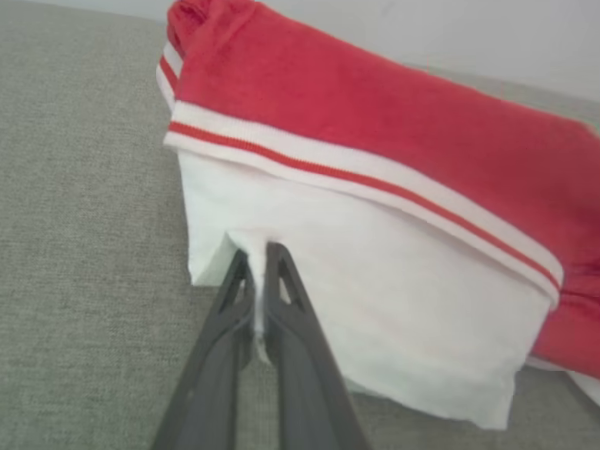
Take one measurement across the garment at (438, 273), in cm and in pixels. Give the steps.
Real span ≈ 11.9 cm
Endpoints: (395, 398), (499, 100)
Span in the image = √((499 − 395)² + (398 − 100)²) = 316 px
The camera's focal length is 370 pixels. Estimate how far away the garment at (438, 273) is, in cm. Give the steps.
Depth = focal length × real span / span in the image = 370 × 11.9 / 316 = 13.9 cm
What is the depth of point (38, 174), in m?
0.184
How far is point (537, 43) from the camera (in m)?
0.533
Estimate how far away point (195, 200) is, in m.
0.140
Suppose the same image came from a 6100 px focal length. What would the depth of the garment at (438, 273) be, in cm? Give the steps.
Depth = focal length × real span / span in the image = 6100 × 11.9 / 316 = 229.7 cm
